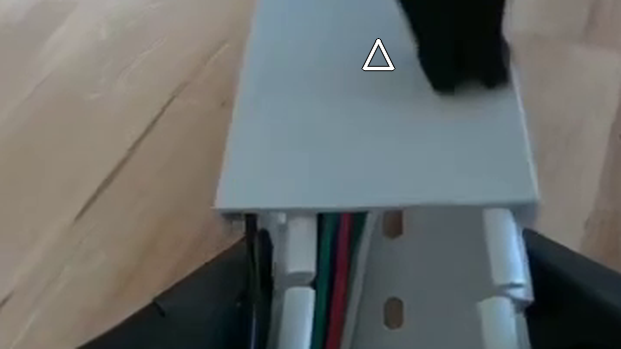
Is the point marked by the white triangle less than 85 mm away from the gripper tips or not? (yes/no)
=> yes
